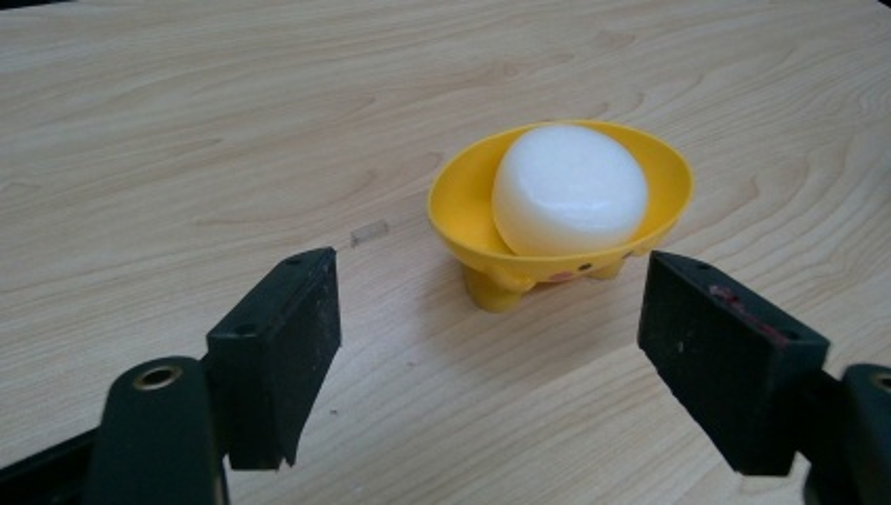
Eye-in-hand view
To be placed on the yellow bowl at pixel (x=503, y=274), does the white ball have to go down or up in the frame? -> down
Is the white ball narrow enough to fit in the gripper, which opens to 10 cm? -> yes
